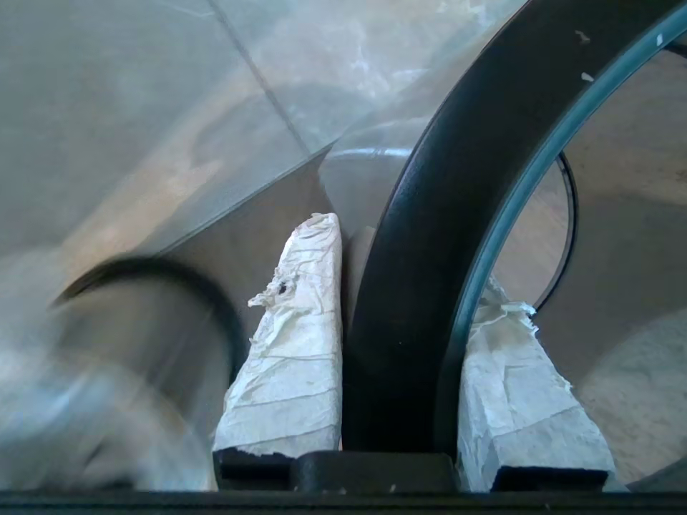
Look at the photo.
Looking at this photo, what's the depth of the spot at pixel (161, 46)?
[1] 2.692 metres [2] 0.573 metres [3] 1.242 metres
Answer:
[2] 0.573 metres
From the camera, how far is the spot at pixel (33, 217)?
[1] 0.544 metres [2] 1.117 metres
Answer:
[1] 0.544 metres
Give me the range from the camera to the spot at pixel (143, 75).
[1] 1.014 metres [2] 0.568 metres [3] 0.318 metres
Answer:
[2] 0.568 metres
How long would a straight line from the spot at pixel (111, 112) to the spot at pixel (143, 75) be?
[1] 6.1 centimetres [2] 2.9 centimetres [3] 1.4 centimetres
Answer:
[1] 6.1 centimetres
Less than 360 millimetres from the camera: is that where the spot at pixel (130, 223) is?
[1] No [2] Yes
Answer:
[1] No
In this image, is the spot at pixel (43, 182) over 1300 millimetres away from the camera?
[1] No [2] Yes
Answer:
[1] No
